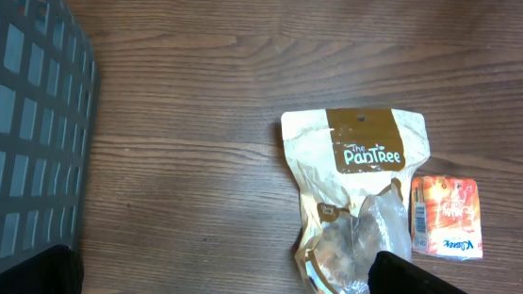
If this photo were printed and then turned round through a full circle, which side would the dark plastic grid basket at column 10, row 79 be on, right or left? left
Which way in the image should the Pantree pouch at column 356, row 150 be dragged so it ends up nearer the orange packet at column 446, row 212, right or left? right
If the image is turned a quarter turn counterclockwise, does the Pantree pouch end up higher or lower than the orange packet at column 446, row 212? lower
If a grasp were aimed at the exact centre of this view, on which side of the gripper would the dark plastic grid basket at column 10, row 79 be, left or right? left
